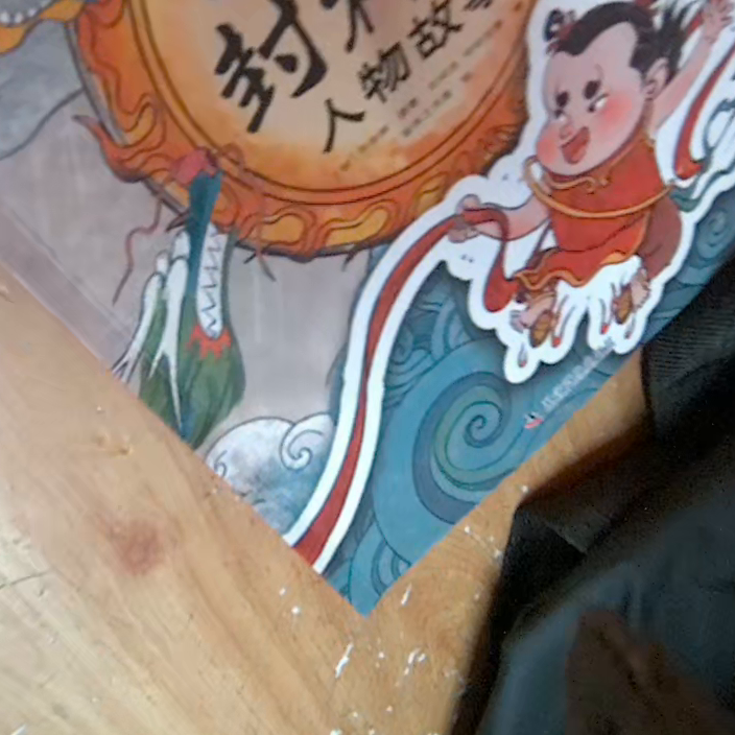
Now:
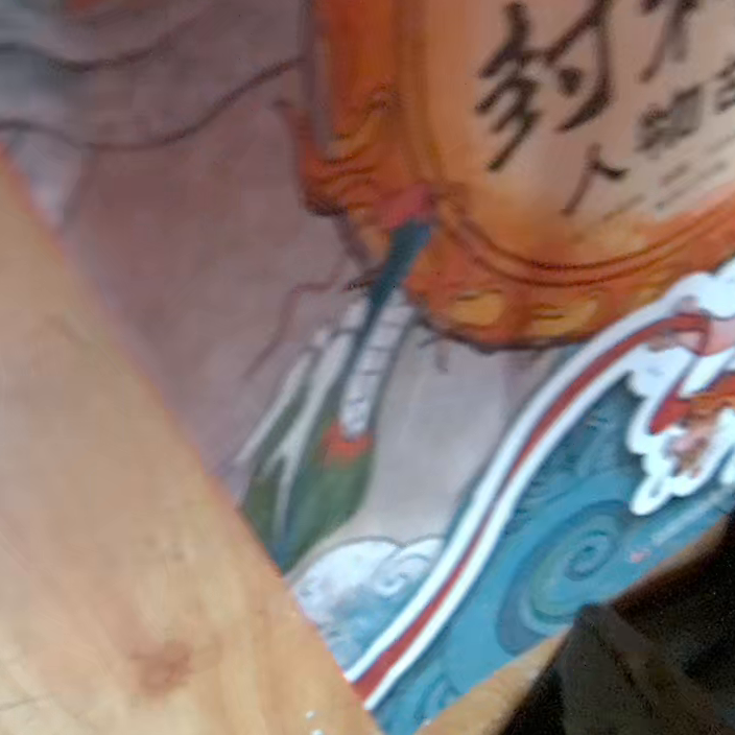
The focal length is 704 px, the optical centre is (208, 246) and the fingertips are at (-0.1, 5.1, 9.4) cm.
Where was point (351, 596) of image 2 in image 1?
[265, 468]
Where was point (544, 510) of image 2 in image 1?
[417, 384]
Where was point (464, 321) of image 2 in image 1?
[273, 239]
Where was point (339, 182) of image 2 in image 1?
[137, 158]
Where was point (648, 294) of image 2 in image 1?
[430, 198]
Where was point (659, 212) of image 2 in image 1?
[407, 136]
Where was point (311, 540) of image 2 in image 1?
[211, 421]
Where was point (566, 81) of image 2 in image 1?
[284, 64]
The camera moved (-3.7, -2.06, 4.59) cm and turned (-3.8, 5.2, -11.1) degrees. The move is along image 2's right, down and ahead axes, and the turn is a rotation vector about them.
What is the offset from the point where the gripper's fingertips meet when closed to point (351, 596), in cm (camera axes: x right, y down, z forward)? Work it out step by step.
Match in image 1: (265, 468)
Lens distortion: small
With the camera's turn undone = (265, 468) rotated by (3.8, -5.2, 11.1) degrees = (162, 418)
Disparity in x = 162 − 351 = -189 px
Pixels from centre = 162 − 208 = -46 px
Depth = (focal length × move right − pixels from centre × move ahead) / disparity = (704 × (-3.7) − (-46) × 4.59) / (-189) = (-2604.8 − (-211.14)) / (-189) = -2393.66 / (-189) = 12.7 cm
Right of the camera ≈ 2.6 cm
Down from the camera ≈ 5.9 cm
From the fingertips = (right, down, depth) − fingertips = (2.6, 5.9, 12.7) − (-0.1, 5.1, 9.4) = (2.7, 0.8, 3.3) cm
If I closed now, would that point be between the fingertips? no
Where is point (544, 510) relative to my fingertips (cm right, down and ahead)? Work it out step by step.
Match in image 1: (417, 384)
Lens distortion: small
With the camera's turn undone = (417, 384) rotated by (3.8, -5.2, 11.1) degrees = (323, 364)
Disparity in x = 323 − 544 = -221 px
Pixels from centre = 323 − 208 = 115 px
Depth = (focal length × move right − pixels from centre × move ahead) / disparity = (704 × (-3.7) − 115 × 4.59) / (-221) = (-2604.8 − 527.85) / (-221) = -3132.65 / (-221) = 14.2 cm
Right of the camera ≈ 6.8 cm
Down from the camera ≈ 5.0 cm
From the fingertips = (right, down, depth) − fingertips = (6.8, 5.0, 14.2) − (-0.1, 5.1, 9.4) = (6.9, -0.1, 4.8) cm
If I closed now, would that point be between the fingertips? no
